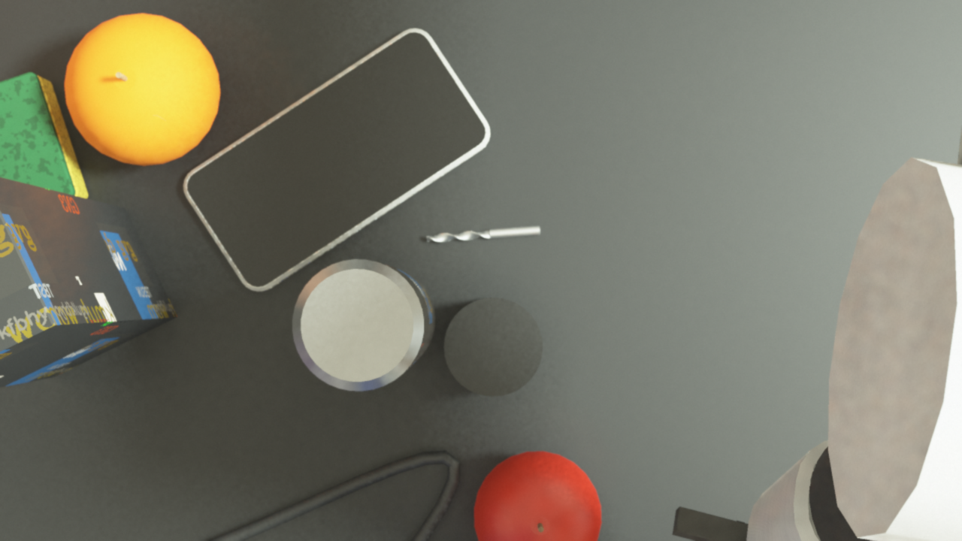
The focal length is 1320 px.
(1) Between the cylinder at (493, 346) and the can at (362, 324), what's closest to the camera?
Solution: can
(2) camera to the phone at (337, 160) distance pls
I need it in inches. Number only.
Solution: 25.8
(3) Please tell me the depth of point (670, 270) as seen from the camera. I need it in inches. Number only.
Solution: 26.1
